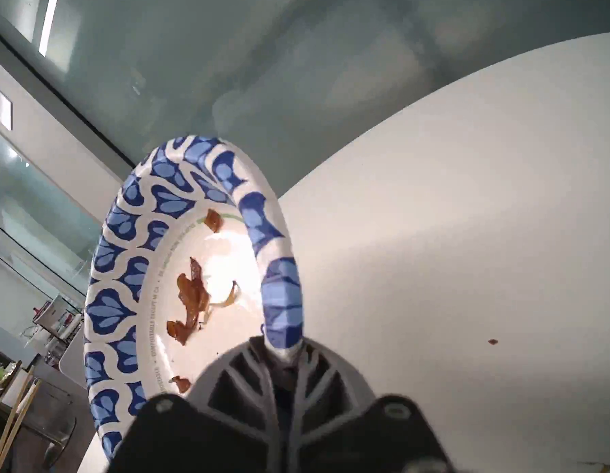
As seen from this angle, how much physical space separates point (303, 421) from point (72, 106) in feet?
4.079

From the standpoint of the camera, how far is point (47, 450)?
103.49 inches

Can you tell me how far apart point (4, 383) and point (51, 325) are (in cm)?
168.5

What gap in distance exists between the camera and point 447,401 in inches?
6.74

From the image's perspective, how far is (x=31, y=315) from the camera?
4.601 m

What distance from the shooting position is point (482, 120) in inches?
13.38

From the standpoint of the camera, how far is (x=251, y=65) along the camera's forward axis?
661mm

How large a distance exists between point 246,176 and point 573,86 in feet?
1.081

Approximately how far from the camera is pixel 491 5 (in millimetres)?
438

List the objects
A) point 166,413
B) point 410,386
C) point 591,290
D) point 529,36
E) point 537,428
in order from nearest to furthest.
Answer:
point 166,413
point 537,428
point 591,290
point 410,386
point 529,36

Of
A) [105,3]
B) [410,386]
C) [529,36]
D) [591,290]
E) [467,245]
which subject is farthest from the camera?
[105,3]

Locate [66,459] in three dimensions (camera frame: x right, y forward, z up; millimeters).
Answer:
(-2022, 2280, -1915)

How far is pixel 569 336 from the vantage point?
0.494ft

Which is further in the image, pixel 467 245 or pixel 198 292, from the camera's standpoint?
pixel 467 245

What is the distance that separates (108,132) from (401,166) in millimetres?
986

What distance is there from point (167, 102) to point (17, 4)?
0.558 metres

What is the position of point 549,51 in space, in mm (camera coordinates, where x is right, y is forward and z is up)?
(282, 338, 211)

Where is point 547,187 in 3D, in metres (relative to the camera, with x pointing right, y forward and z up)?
(0.173, 0.224, 0.036)

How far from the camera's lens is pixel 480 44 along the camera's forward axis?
490 mm

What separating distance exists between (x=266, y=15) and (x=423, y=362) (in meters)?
0.622

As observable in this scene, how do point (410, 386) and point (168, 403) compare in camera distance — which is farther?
point (410, 386)

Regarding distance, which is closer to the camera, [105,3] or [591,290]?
[591,290]

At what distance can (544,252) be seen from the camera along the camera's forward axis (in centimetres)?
19.3
